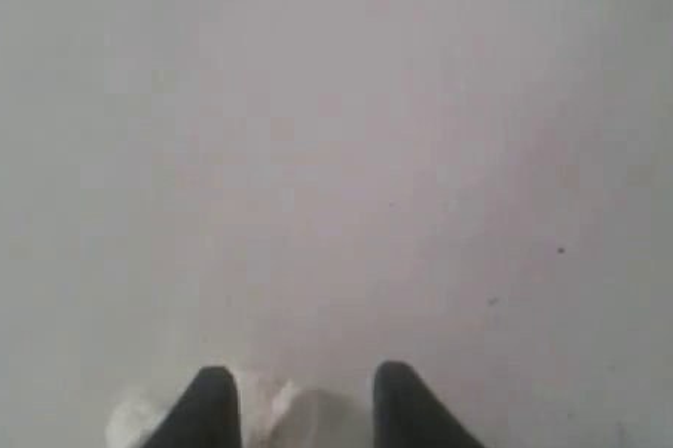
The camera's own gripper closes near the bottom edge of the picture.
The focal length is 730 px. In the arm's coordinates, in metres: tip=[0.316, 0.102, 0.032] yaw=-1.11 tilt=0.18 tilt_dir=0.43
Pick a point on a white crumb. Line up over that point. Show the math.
White crumb: pixel (272, 426)
Going straight down, the gripper lands at: (298, 385)
Offset right in the picture ≈ -0.005 m
Offset up in the picture ≈ -0.008 m
Picture right, in the arm's axes = (cos(yaw), sin(yaw)) = (cos(-1.11), sin(-1.11)) = (0.445, -0.896)
Picture up, in the arm's axes = (-sin(yaw), cos(yaw)) = (0.896, 0.445)
Move = offset right · picture right + offset up · picture up = -0.005 · (0.445, -0.896) + (-0.008) · (0.896, 0.445) = (-0.009, 0.001) m
Target = tip + move = (0.316, 0.102) + (-0.009, 0.001) = (0.307, 0.103) m
Distance to move = √((-0.009)² + 0.001²) = 0.009 m
Lined up before the move (within 0.02 m)? 0.009 < 0.02, so yes
